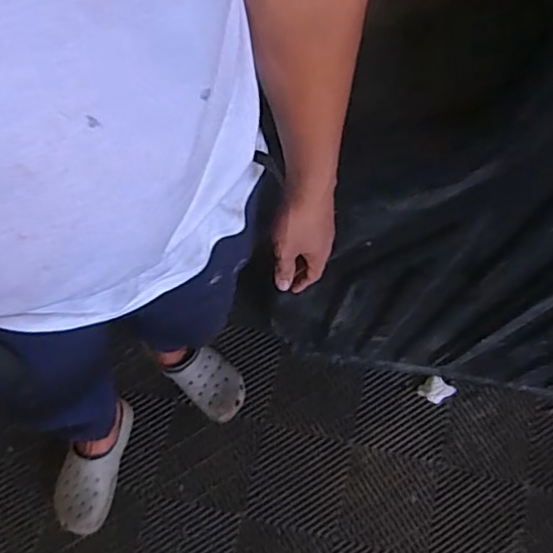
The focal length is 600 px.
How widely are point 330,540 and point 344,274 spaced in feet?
2.12

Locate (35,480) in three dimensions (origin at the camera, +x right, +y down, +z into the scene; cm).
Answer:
(-49.0, 42.0, 121.3)

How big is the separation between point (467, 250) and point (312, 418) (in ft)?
2.25

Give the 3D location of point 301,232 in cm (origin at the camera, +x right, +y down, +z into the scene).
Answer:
(2.6, -4.3, 60.8)

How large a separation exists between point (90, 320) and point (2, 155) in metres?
0.30

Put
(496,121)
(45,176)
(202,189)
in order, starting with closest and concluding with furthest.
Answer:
1. (45,176)
2. (202,189)
3. (496,121)

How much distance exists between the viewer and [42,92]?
277 millimetres

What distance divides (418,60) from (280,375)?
3.056 ft

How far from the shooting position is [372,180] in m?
0.67

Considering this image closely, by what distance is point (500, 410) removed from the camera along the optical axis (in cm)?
135.2

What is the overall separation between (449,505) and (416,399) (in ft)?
0.79

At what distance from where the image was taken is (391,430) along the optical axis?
1.33m

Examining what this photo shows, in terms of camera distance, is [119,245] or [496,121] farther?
[496,121]

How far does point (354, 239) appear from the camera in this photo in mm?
833

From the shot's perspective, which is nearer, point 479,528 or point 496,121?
point 496,121

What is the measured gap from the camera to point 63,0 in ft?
0.81

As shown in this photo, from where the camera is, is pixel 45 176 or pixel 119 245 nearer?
pixel 45 176

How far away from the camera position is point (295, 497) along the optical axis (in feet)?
4.24

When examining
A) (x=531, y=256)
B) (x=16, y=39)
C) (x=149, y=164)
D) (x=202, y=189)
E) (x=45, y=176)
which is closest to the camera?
(x=16, y=39)

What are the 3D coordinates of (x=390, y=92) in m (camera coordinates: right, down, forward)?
(0.117, -0.186, 0.624)

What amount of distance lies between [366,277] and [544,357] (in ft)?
1.58

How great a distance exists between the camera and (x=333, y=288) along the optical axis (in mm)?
1009

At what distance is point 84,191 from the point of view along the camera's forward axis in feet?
1.12
